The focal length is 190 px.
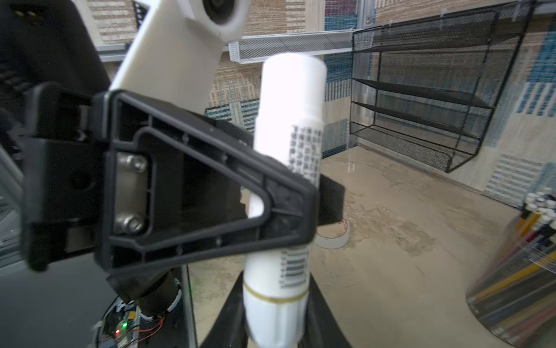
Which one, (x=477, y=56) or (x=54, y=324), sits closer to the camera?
(x=54, y=324)

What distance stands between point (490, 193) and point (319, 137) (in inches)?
28.02

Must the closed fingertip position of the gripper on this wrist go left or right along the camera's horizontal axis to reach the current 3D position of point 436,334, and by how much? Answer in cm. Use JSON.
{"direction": "right", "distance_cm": 23.3}

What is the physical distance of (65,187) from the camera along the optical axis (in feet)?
0.228

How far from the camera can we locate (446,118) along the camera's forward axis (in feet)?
1.808

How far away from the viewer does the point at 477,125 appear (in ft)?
1.599

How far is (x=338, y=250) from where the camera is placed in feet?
1.355

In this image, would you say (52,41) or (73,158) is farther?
(52,41)

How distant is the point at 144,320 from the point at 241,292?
375mm

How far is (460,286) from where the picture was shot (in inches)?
13.00

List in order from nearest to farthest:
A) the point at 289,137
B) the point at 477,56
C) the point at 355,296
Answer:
the point at 289,137 → the point at 355,296 → the point at 477,56

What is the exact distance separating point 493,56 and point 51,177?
70.9 cm

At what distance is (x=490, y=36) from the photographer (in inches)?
13.11

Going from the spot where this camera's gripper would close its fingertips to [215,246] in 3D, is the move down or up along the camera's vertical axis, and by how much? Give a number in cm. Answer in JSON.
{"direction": "up", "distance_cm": 2.8}

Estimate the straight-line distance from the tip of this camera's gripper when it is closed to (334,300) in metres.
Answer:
0.303

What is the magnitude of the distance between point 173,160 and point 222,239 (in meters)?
0.038

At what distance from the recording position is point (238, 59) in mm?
496

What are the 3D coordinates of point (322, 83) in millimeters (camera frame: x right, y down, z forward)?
(16, -28, 66)

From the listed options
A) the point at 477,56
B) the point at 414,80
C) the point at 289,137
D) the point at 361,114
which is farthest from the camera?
the point at 361,114

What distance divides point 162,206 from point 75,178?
32mm

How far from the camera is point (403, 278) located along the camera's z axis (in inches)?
13.79

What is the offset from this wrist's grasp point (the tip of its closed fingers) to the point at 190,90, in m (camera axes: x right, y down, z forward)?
(-0.048, -0.094, 0.020)

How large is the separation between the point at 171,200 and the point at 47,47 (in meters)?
0.122

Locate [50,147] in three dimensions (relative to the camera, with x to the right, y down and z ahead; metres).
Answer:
(-0.076, -0.008, 0.066)

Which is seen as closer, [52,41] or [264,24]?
[52,41]

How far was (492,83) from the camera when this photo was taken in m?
0.442

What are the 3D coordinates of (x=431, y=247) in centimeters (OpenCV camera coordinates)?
(31.6, 14.4, 39.5)
